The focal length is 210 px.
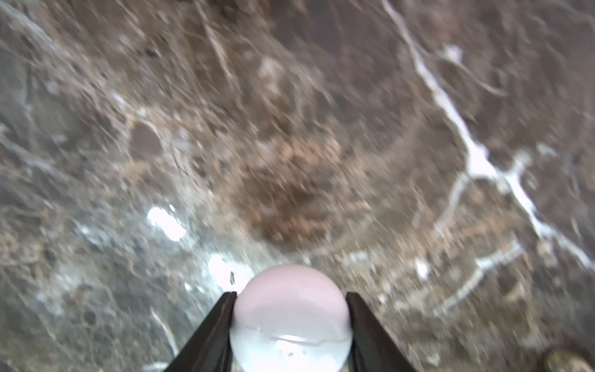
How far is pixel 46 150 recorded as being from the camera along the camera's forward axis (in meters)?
0.098

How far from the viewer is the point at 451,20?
97 mm

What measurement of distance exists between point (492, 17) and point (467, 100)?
0.112ft

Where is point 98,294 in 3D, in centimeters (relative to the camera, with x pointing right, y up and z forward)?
(-11.2, -5.9, 12.1)

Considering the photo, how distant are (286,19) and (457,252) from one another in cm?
15.9

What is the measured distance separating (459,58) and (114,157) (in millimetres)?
174

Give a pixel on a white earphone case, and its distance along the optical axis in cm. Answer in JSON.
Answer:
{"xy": [290, 322], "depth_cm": 7.3}

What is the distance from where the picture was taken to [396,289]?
0.451 ft

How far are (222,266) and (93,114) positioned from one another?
0.309ft

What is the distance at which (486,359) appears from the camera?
0.164m

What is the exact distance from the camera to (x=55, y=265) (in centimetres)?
11.4

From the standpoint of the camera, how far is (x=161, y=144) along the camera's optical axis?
10.1cm

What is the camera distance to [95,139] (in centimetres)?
9.8

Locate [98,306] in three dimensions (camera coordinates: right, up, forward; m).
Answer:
(-0.113, -0.067, 0.123)

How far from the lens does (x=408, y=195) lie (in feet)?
0.391
